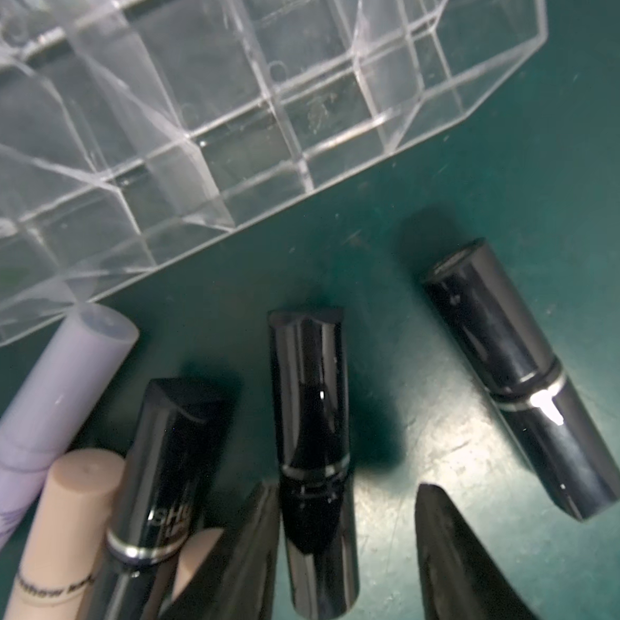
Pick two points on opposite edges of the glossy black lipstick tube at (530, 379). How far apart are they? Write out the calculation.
True span ≈ 1.9 cm
Opposite edges: (494, 401), (560, 362)
Span in the image = √((560 - 494)² + (401 - 362)²) = 77 px
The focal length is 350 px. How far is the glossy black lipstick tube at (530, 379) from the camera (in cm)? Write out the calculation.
Distance = focal length · true span / span in the image = 350 · 1.9 / 77 = 8.6 cm
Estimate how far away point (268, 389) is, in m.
0.106
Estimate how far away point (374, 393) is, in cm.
10.7
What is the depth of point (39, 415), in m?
0.092
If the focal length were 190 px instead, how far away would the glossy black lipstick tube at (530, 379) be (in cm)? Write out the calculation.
Distance = focal length · true span / span in the image = 190 · 1.9 / 77 = 4.7 cm
